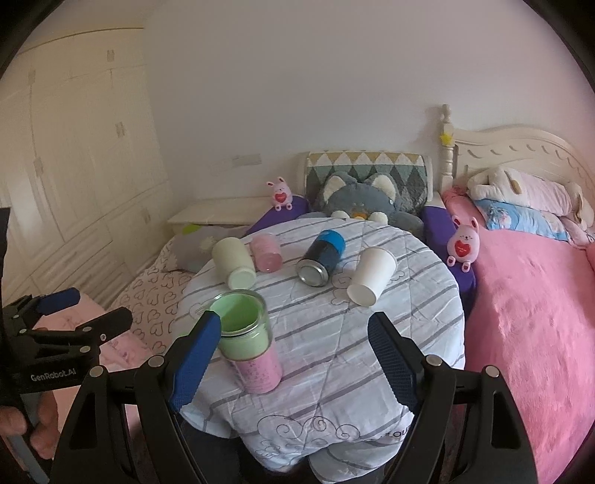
Please tell me the depth of the pink cup @ (x=265, y=247) as seen from the camera. Answer in centimetres. 47.2cm
Looking at the picture, what's the actual width of the pink cup @ (x=265, y=247)? Answer in centimetres. 5.6cm
I need the actual distance from the pink cup @ (x=265, y=247) to the white paper cup @ (x=376, y=266), not the on-screen one. Answer in centimetres. 22.7cm
